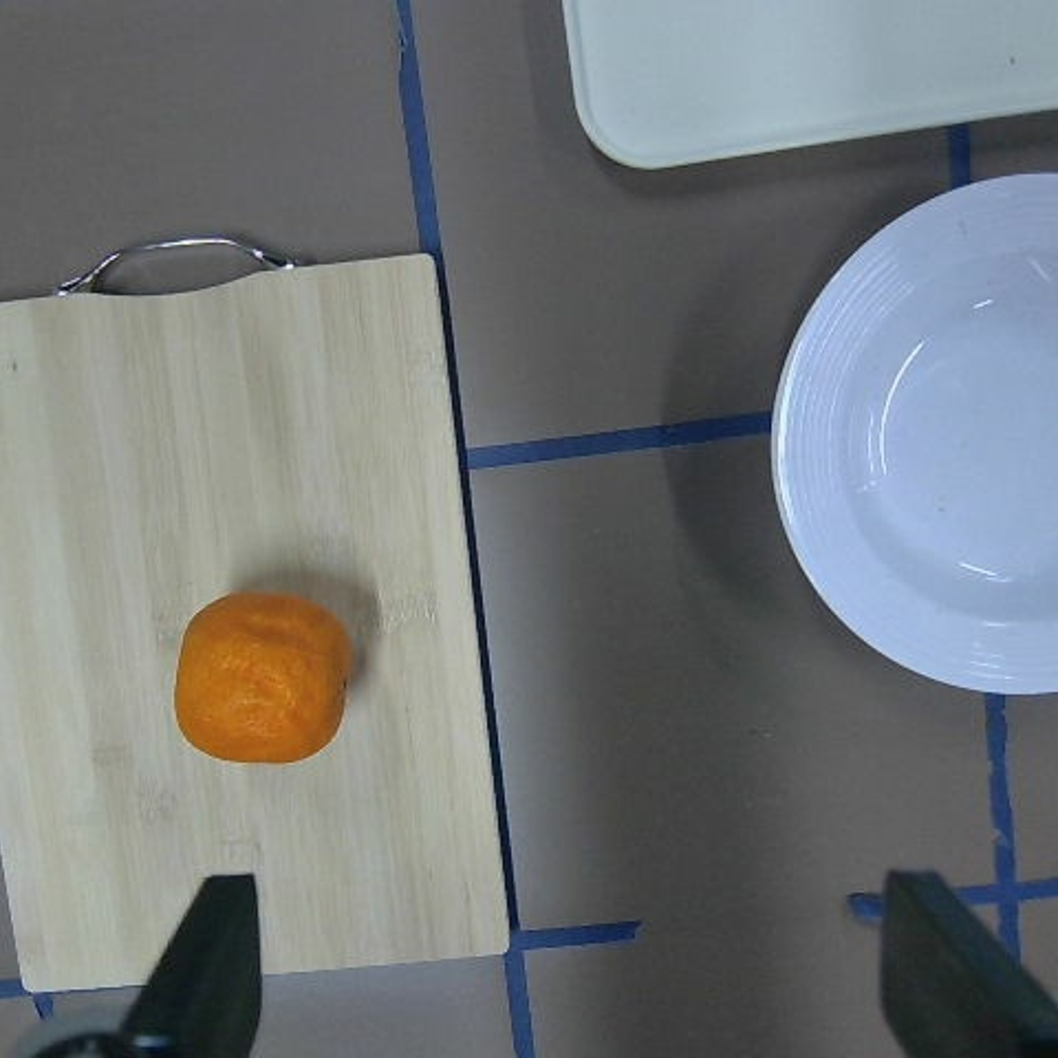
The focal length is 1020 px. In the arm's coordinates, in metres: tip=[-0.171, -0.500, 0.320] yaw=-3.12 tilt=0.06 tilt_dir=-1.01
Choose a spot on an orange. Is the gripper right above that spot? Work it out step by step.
Orange: at (267, 660)
Spot straight below the gripper: (535, 611)
Error right in the image ≈ -0.110 m
Error up in the image ≈ -0.008 m
Image right, in the arm's axes = (cos(yaw), sin(yaw)) = (cos(-3.12), sin(-3.12)) = (-1.000, -0.022)
Image up, in the arm's axes = (-sin(yaw), cos(yaw)) = (0.022, -1.000)
Move = error right × image right + error up × image up = -0.110 × (-1.000, -0.022) + (-0.008) × (0.022, -1.000) = (0.110, 0.010) m
Goal = tip + move = (-0.171, -0.500) + (0.110, 0.010) = (-0.061, -0.490) m
Length of the move = √(0.110² + 0.010²) = 0.110 m
Lined up (within 0.02 m)? 0.110 ≥ 0.02, so no
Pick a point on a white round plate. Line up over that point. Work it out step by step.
White round plate: at (977, 406)
Spot straight below the gripper: (535, 611)
Error right in the image ≈ 0.202 m
Error up in the image ≈ 0.091 m
Image right, in the arm's axes = (cos(yaw), sin(yaw)) = (cos(-3.12), sin(-3.12)) = (-1.000, -0.022)
Image up, in the arm's axes = (-sin(yaw), cos(yaw)) = (0.022, -1.000)
Move = error right × image right + error up × image up = 0.202 × (-1.000, -0.022) + 0.091 × (0.022, -1.000) = (-0.200, -0.095) m
Goal = tip + move = (-0.171, -0.500) + (-0.200, -0.095) = (-0.371, -0.595) m
Length of the move = √((-0.200)² + (-0.095)²) = 0.221 m
Lined up to begin with (within 0.02 m)? 0.221 ≥ 0.02, so no
